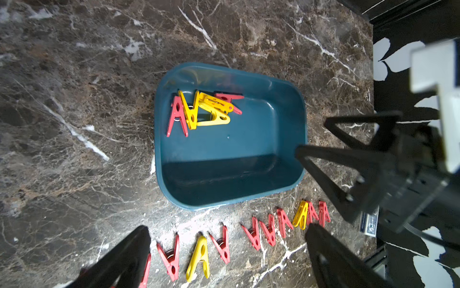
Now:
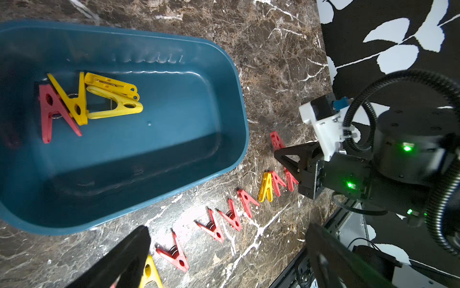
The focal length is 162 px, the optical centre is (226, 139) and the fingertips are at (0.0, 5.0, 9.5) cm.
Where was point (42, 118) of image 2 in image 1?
[170, 119]
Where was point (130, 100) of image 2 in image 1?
[224, 114]
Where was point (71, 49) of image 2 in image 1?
[197, 76]
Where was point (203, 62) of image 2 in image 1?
[277, 95]
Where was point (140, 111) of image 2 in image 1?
[227, 123]
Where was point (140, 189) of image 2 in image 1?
[217, 188]
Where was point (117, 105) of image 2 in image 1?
[215, 117]
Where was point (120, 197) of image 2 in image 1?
[204, 190]
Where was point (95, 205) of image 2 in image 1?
[189, 192]
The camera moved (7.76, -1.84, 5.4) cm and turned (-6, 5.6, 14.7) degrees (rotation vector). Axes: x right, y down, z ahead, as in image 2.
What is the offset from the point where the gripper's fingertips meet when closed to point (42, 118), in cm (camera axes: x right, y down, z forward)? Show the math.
In image 1: (170, 119)
Lens distortion: small
With the camera's turn undone = (170, 119) rotated by (6, -5.6, -14.7) degrees = (145, 118)
Parallax in x = 145 - 42 = 103 px
Pixels from centre = 145 - 226 = -81 px
Depth = (focal length × move right - pixels from centre × move ahead) / parallax = (162 × 7.76 - (-81) × 5.4) / 103 = (1257.12 - (-437.4)) / 103 = 1694.52 / 103 = 16.5 cm
Right of the camera ≈ -18.8 cm
Down from the camera ≈ -2.0 cm
From the fingertips = (right, down, depth) - fingertips = (-18.8, -2.0, 16.5) - (0.0, 5.0, 9.5) = (-18.8, -7.0, 7.0) cm
Between the fingers? no
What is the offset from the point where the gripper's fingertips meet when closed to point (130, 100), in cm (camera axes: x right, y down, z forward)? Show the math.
In image 1: (224, 114)
Lens distortion: small
With the camera's turn undone = (224, 114) rotated by (6, -5.6, -14.7) degrees = (199, 100)
Parallax in x = 199 - 130 = 69 px
Pixels from centre = 199 - 226 = -27 px
Depth = (focal length × move right - pixels from centre × move ahead) / parallax = (162 × 7.76 - (-27) × 5.4) / 69 = (1257.12 - (-145.8)) / 69 = 1402.92 / 69 = 20.3 cm
Right of the camera ≈ -12.0 cm
Down from the camera ≈ -4.6 cm
From the fingertips = (right, down, depth) - fingertips = (-12.0, -4.6, 20.3) - (0.0, 5.0, 9.5) = (-12.0, -9.6, 10.8) cm
Between the fingers? no
